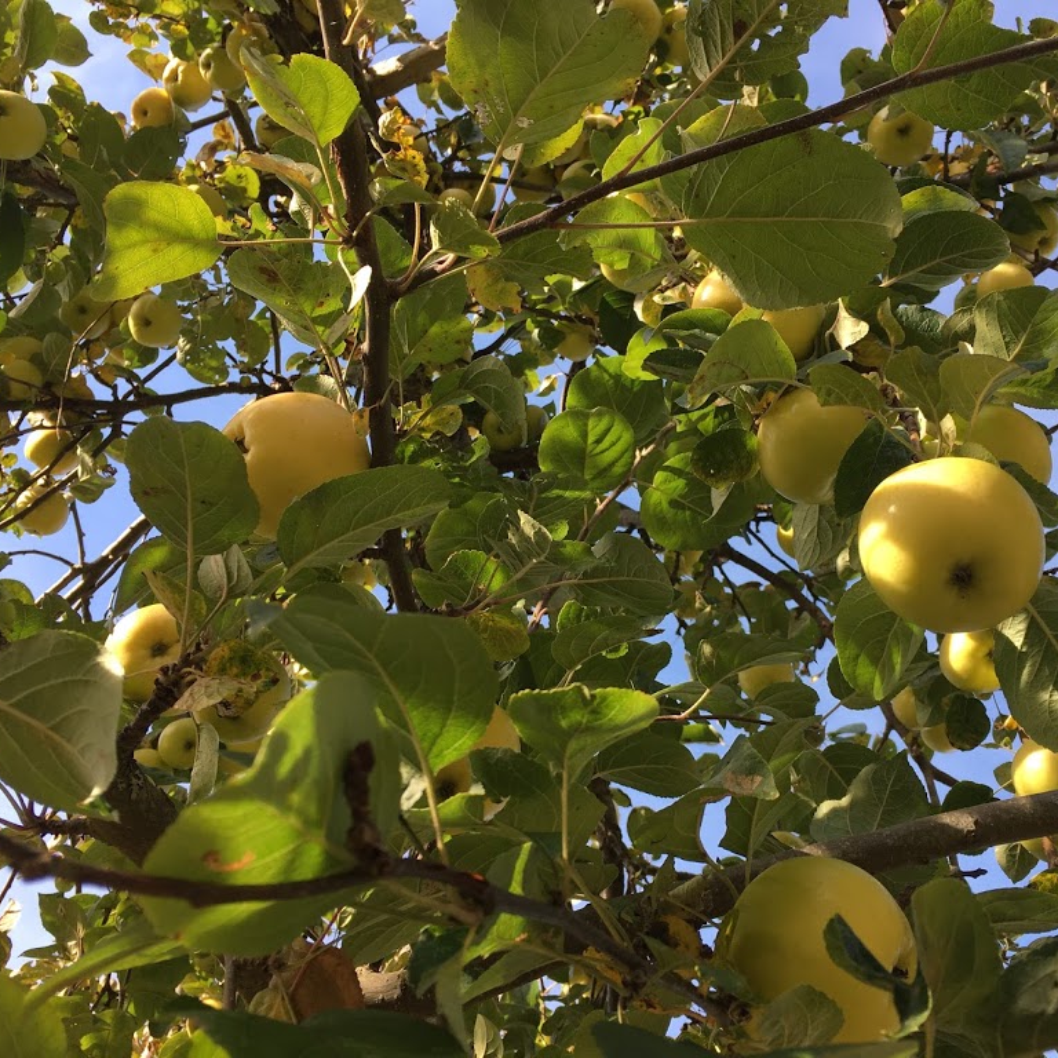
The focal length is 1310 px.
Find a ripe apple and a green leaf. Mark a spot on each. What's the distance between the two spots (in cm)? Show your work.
Ripe apple: pixel (798, 938), depth: about 46.9 cm
Green leaf: pixel (277, 823), depth: about 31.1 cm
Offset across the image: about 16.5 cm
Depth offset = 46.9 - 31.1 = 15.8 cm
Distance = sqrt(offset across the image^2 + depth offset^2) = sqrt(16.5^2 + 15.8^2) = 22.8 cm
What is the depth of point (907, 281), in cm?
64.4
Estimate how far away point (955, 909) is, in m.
0.384
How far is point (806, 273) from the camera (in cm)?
54.4
